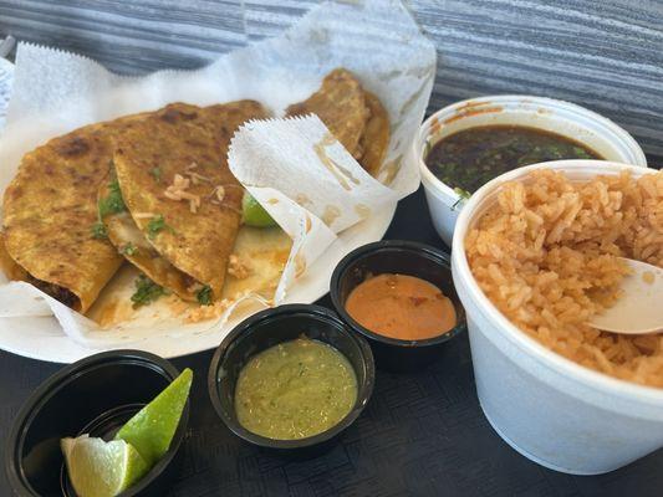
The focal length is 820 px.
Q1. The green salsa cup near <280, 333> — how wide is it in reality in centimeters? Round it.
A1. 7 cm.

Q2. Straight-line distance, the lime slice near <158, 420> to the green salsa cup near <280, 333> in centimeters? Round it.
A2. 8 cm.

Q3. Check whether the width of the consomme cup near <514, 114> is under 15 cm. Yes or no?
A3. Yes.

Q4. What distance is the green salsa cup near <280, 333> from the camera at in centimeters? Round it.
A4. 38 cm.

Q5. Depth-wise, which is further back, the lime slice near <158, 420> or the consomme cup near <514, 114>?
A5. The consomme cup.

